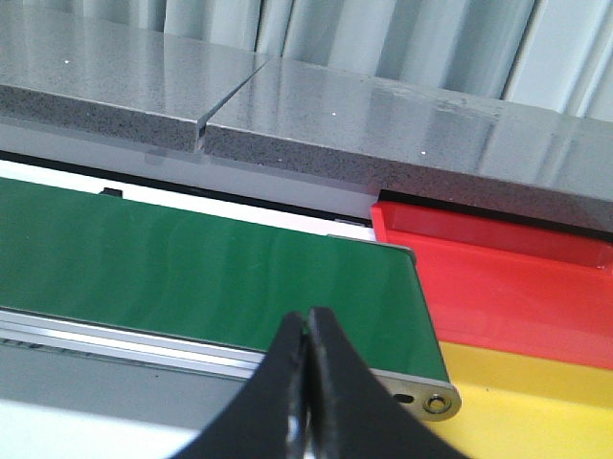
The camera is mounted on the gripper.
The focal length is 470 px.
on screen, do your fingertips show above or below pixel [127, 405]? above
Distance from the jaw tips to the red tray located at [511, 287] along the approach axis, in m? 0.336 m
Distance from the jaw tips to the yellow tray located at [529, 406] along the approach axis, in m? 0.173 m
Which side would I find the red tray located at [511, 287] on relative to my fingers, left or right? right
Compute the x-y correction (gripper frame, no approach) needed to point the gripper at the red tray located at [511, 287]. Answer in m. right: 0.217 m / down: 0.169 m
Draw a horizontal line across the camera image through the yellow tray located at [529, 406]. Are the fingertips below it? no
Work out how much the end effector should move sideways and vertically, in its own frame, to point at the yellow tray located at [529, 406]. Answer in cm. right: 16.2 cm / down: 17.8 cm
